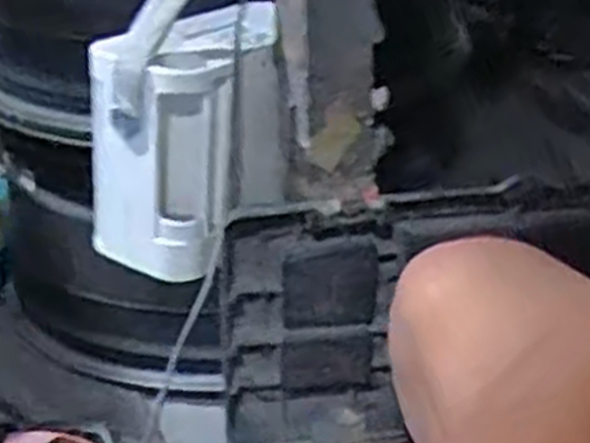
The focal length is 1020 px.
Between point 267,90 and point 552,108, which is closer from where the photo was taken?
point 267,90

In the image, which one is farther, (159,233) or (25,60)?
(25,60)

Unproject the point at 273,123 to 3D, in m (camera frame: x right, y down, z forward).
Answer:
(-0.015, -0.067, 0.704)

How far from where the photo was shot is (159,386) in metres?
1.042

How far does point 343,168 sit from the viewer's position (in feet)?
2.288

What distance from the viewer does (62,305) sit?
1.057 m

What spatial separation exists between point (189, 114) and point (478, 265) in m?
0.232

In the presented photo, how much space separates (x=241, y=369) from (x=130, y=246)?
122 mm

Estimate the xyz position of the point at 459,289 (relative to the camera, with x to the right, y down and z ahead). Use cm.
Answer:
(8.5, 3.5, 53.3)

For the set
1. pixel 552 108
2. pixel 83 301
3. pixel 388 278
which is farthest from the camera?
pixel 552 108

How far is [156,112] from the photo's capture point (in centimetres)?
65.5

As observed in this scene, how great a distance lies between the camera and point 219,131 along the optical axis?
2.246 ft

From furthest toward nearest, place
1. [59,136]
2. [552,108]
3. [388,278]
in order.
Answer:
[552,108], [59,136], [388,278]

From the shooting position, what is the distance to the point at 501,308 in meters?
0.529

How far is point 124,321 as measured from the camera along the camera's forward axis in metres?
1.034

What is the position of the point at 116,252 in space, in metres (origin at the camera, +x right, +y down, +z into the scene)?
(-0.126, 0.022, 0.715)

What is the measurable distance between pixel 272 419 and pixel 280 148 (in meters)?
0.204

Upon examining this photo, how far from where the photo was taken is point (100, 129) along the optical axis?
26.58 inches

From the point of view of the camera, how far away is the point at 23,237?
1073mm

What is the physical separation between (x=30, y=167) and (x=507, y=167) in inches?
25.44

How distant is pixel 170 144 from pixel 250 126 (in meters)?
0.056

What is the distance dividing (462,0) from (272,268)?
0.862 m
